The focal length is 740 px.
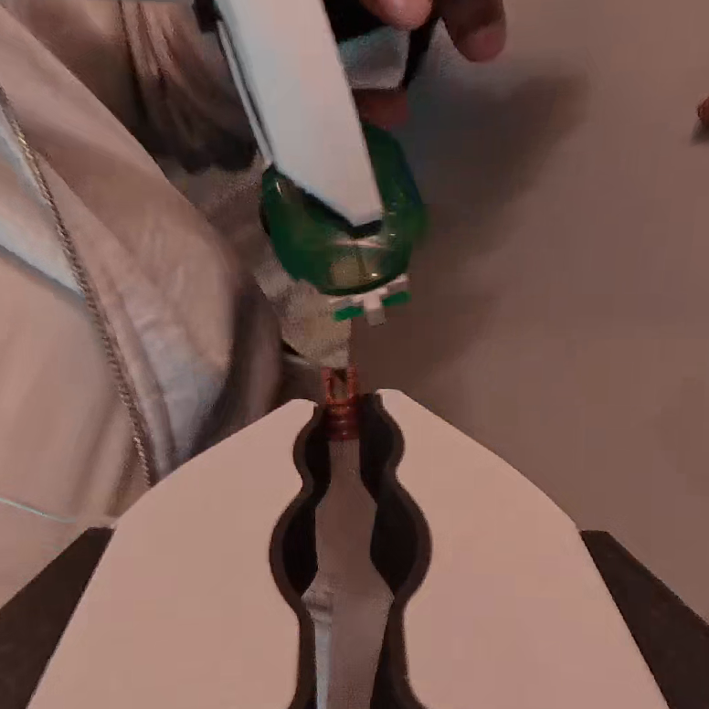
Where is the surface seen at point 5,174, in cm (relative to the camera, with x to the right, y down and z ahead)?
(-11.1, -5.5, 24.5)

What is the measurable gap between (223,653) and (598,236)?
0.180 m

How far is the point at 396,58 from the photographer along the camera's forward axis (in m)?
0.193

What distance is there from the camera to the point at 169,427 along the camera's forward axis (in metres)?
0.254

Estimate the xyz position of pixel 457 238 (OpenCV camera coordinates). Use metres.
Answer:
(0.034, -0.037, 0.258)

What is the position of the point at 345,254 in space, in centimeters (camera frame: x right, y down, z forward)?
(-0.2, -1.8, 14.9)

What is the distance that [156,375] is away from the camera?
25.5cm

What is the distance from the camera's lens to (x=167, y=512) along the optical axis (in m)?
0.095

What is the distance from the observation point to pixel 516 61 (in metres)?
0.280

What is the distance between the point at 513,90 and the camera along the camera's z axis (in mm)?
274

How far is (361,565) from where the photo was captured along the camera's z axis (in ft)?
0.711

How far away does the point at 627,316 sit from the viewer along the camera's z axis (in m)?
0.200

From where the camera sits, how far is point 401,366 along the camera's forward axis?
246mm
